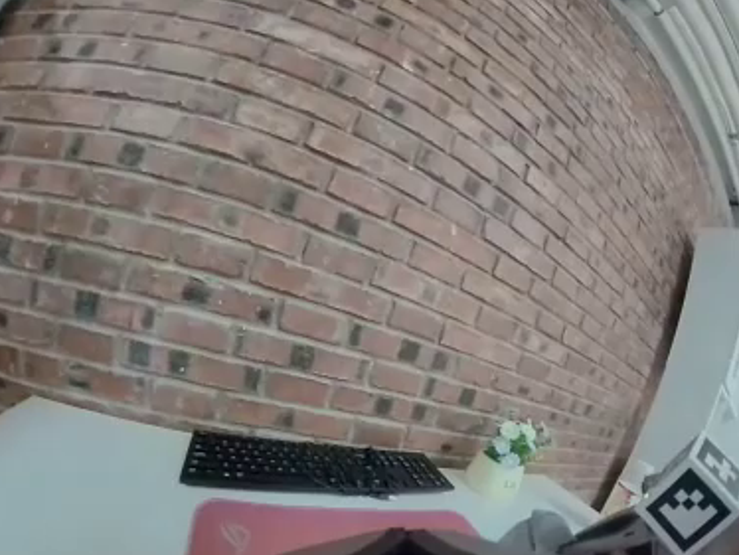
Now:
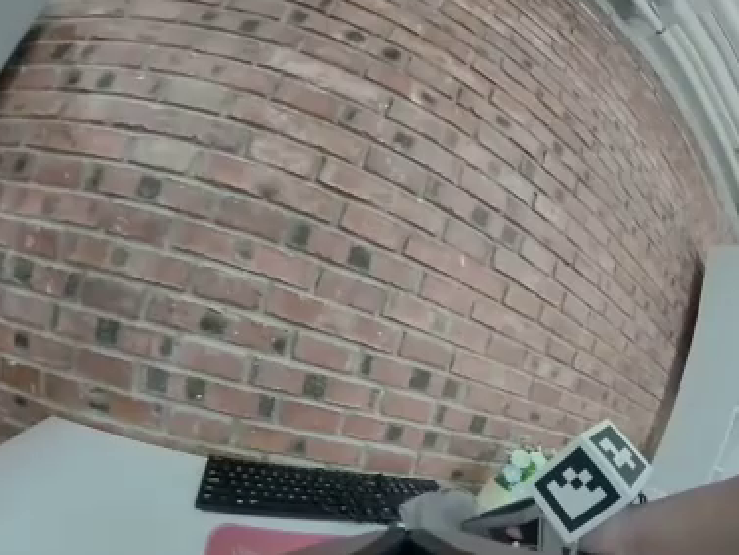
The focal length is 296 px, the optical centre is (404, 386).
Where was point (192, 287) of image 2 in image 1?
[175, 256]
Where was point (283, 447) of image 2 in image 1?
[270, 420]
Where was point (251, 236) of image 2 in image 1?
[236, 202]
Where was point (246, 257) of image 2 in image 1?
[230, 224]
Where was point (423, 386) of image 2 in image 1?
[413, 357]
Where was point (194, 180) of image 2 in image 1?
[178, 146]
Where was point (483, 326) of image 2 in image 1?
[473, 298]
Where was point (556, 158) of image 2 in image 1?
[549, 132]
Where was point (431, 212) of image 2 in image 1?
[422, 180]
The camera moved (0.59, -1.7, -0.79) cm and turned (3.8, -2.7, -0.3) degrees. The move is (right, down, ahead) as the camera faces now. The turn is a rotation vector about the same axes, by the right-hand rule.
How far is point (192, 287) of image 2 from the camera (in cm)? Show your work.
In image 1: (175, 256)
Lens distortion: too large to triangulate
Estimated depth ≈ 39.0 cm
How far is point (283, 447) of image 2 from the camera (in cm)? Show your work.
In image 1: (270, 420)
Lens distortion: small
With the camera's turn undone = (270, 420) rotated by (-3.8, 2.7, 0.3) degrees = (285, 439)
Shift in y = 439 − 447 = -8 px, too small to triangulate
Estimated depth ≈ 50.8 cm
